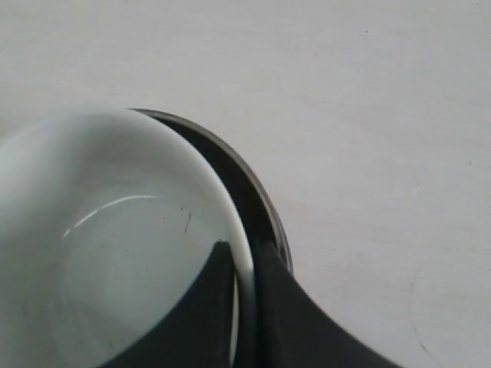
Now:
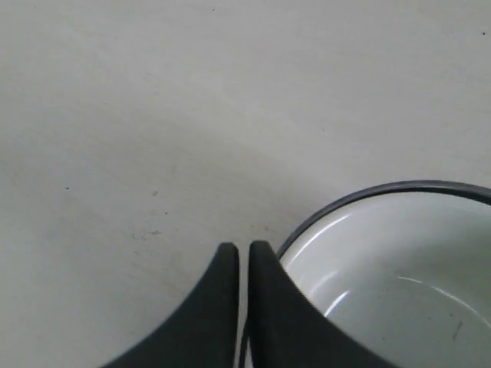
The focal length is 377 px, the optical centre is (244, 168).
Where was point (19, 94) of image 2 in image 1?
out of view
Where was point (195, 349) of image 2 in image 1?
on the gripper
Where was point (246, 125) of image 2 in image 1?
[39, 97]
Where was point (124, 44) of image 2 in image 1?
out of view
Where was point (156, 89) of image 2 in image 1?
out of view
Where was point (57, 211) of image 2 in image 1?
out of view
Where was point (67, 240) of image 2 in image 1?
out of view
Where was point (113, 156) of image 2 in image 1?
out of view
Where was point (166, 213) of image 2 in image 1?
out of view
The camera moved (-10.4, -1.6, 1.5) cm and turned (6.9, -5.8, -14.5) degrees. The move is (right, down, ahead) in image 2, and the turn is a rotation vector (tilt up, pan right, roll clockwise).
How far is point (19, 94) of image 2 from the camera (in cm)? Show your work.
Match in image 1: out of view, so can't triangulate
Estimated depth ≈ 31.2 cm
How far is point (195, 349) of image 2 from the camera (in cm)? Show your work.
Match in image 1: it moves with the camera, so can't triangulate
Estimated depth ≈ 6.3 cm
